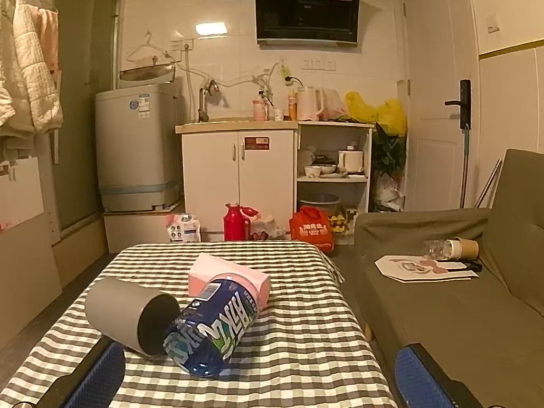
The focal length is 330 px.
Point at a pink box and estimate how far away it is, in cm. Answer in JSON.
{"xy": [208, 266], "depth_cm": 41.1}
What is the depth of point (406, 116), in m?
2.021
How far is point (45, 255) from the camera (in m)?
1.377
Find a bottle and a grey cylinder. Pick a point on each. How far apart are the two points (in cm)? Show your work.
Bottle: pixel (202, 338), depth ≈ 27.8 cm
Grey cylinder: pixel (134, 314), depth ≈ 30.7 cm
Offset in the image plane ≈ 7.7 cm
Depth offset = 30.7 − 27.8 = 2.9 cm
Total distance = √(offset in the image plane² + depth offset²) = √(7.7² + 2.9²) = 8.2 cm
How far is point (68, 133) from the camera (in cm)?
156.7
